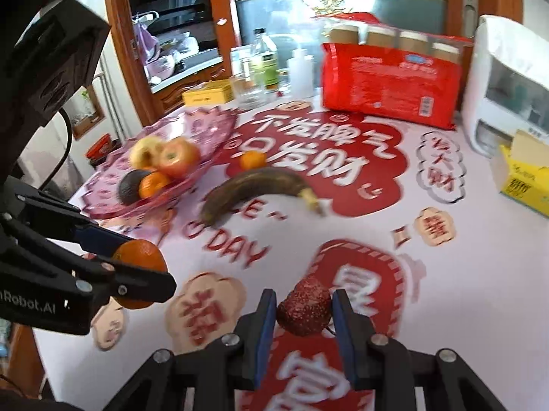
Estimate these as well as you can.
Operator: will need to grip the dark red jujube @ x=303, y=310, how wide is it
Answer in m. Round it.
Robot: Approximately 0.03 m.
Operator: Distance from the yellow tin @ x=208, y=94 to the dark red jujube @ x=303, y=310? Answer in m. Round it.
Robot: That's roughly 0.67 m.
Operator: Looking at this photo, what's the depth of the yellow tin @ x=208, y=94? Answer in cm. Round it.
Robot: About 53 cm from the camera.
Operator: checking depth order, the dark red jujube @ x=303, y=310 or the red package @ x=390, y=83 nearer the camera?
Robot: The dark red jujube is the nearer one.
